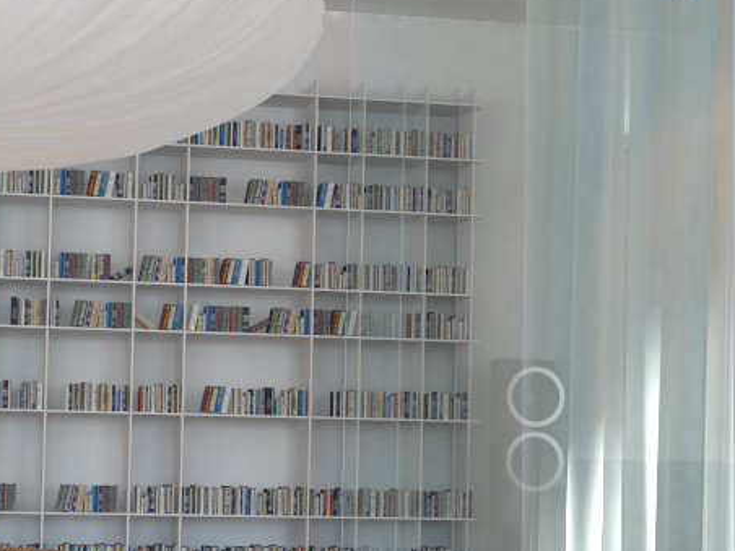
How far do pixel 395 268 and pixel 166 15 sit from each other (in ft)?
5.32

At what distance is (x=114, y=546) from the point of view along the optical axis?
5519 mm

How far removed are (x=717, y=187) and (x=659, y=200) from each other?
6.4 inches

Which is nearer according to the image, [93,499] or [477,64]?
[477,64]

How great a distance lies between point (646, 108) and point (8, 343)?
4.06m

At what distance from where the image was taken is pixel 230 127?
5822 millimetres

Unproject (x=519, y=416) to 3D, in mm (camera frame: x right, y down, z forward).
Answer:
(261, 246, 2514)

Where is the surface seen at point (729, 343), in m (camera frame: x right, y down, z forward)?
(0.44, 0.09, 1.83)

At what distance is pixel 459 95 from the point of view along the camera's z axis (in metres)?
2.94

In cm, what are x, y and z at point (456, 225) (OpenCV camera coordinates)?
(17, -10, 291)

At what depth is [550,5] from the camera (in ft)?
8.14

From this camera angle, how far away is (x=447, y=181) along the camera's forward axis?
2980 mm

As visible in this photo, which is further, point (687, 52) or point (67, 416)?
point (67, 416)

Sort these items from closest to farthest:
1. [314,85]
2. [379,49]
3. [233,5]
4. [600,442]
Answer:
[233,5] → [600,442] → [379,49] → [314,85]

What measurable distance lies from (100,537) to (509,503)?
3.50 metres

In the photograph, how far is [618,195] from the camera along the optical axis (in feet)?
7.13

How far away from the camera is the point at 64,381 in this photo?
573 cm

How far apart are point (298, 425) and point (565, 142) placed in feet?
12.1

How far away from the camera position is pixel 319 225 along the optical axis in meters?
6.07

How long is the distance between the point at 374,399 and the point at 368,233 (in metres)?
0.42

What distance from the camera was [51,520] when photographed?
18.6ft

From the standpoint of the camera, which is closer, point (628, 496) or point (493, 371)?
point (628, 496)

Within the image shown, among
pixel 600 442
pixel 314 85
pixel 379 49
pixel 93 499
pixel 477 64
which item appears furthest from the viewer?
pixel 314 85
